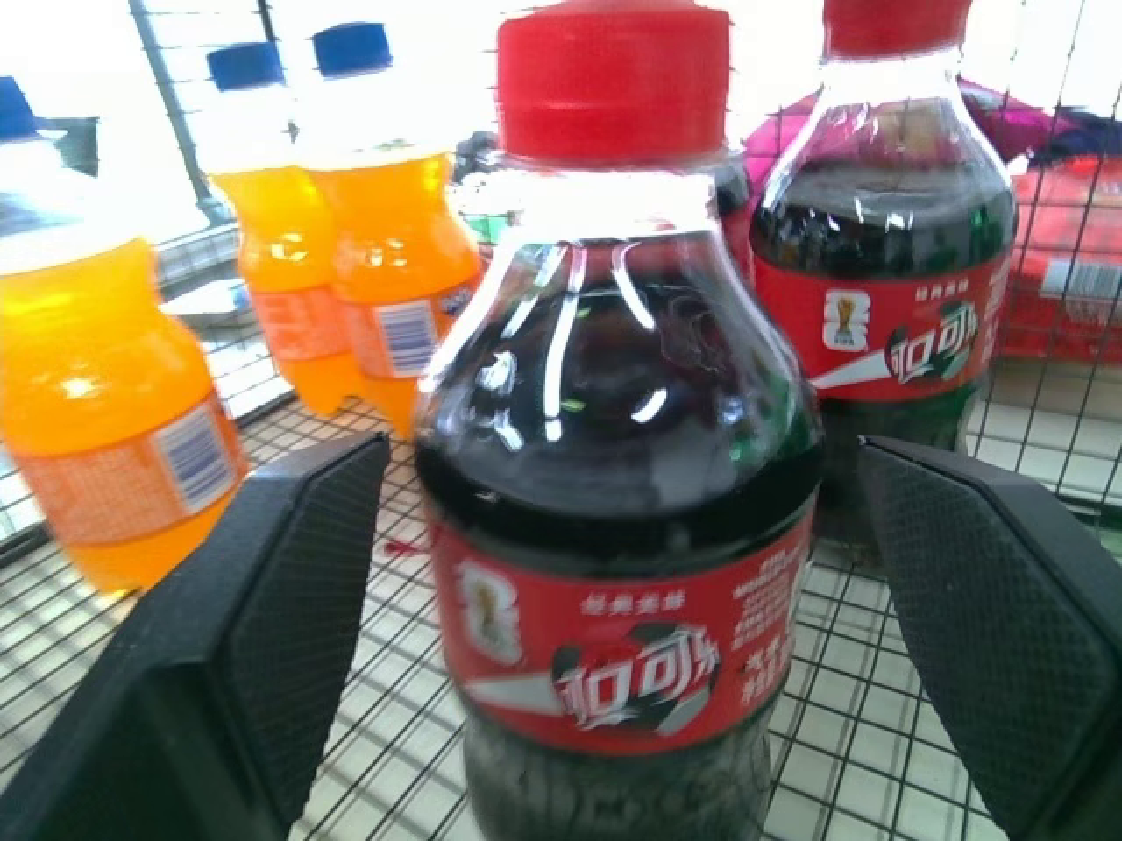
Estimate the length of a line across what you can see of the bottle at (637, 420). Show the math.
Real size: about 5.6 cm
Opposite edges: (419, 420), (817, 420)
Size in pixels = 817 - 419 = 398 px
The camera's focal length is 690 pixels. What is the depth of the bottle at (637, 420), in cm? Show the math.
Distance from the camera = focal length * real size / size in pixels = 690 * 5.6 / 398 = 9.7 cm
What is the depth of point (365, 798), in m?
0.174
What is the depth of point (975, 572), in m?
0.073
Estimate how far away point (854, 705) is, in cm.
17.9
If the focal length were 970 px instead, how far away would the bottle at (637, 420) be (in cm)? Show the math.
Distance from the camera = focal length * real size / size in pixels = 970 * 5.6 / 398 = 13.6 cm
